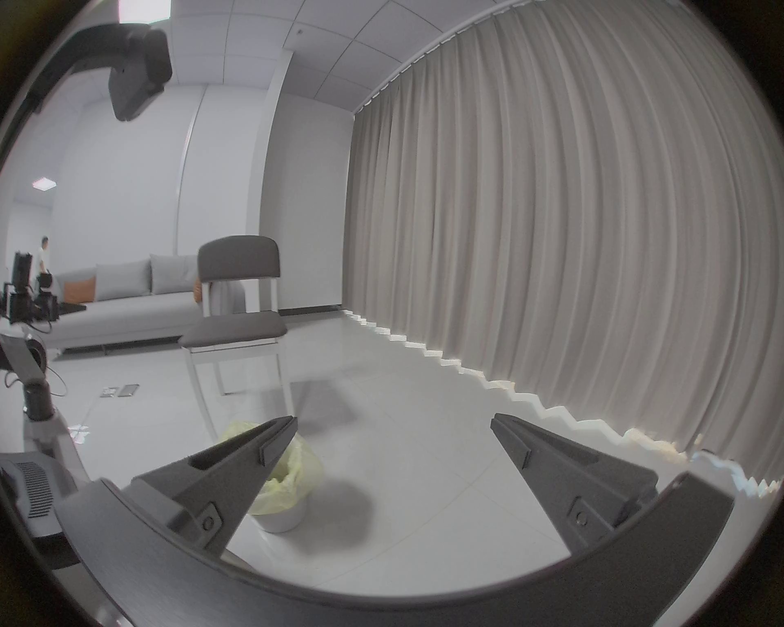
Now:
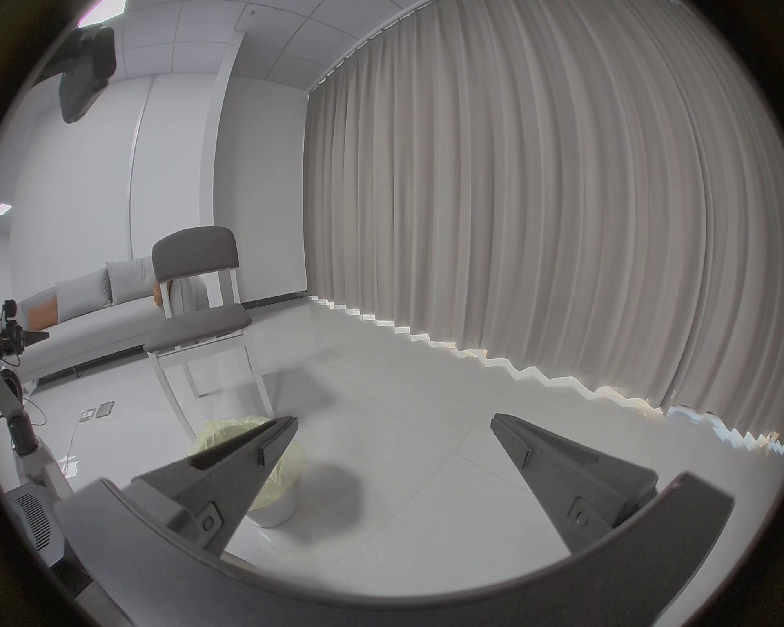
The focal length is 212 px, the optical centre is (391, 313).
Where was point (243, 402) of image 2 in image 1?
[266, 406]
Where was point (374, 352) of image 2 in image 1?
[401, 373]
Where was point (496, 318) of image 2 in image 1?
[529, 351]
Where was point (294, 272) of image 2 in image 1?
[330, 286]
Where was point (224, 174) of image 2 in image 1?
[271, 186]
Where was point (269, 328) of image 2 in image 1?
[300, 337]
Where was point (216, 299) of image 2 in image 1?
[253, 304]
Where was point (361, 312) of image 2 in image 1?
[392, 332]
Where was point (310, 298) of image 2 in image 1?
[344, 312]
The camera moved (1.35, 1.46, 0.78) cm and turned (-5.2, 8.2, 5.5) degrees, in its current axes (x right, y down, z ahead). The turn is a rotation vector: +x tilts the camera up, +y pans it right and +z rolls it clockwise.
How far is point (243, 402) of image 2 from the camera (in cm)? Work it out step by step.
Match in image 1: (266, 406)
Lens distortion: too large to triangulate
Depth by eye ≈ 82.8 cm
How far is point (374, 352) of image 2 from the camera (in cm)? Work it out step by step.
Match in image 1: (401, 373)
Lens distortion: small
Without the rotation = (401, 373) rotated by (5.2, -8.2, -5.5) degrees = (375, 353)
Shift in x = 375 − 374 = 1 px, too small to triangulate
Depth by eye ≈ 134.6 cm
